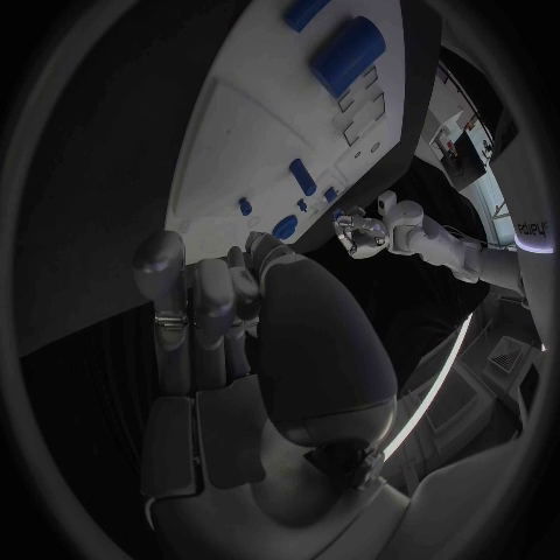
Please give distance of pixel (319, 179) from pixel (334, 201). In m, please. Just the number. 0.155
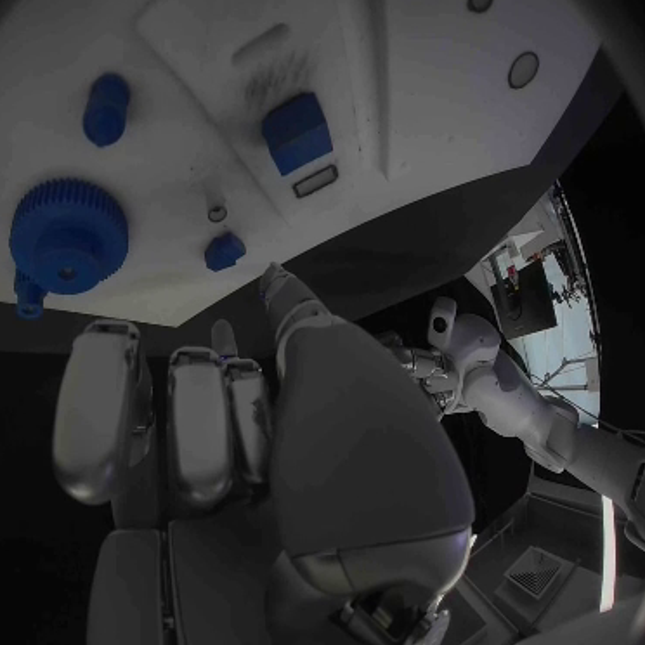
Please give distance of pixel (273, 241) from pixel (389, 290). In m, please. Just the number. 0.285
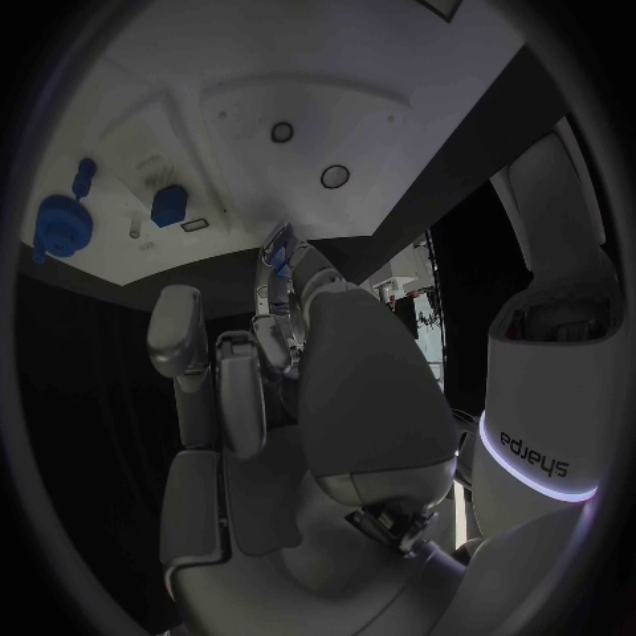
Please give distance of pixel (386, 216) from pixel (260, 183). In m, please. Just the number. 0.148
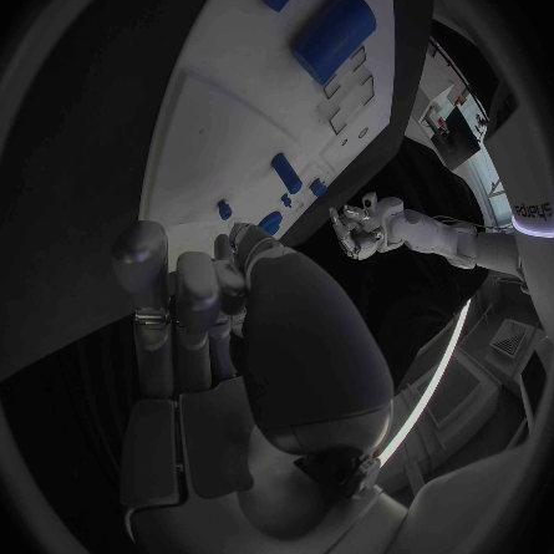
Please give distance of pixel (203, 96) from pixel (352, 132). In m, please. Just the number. 0.239
